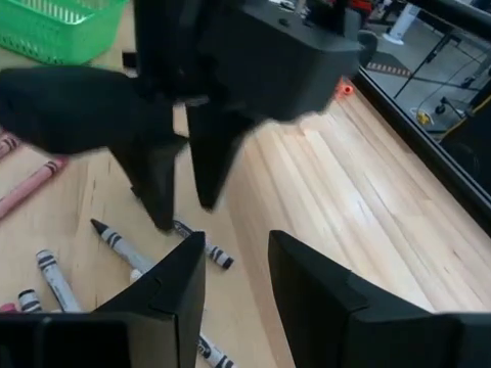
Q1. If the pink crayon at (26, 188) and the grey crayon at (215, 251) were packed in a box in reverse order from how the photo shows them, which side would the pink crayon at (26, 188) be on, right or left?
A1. Right

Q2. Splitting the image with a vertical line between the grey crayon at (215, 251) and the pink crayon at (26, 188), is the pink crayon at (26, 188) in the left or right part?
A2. Left

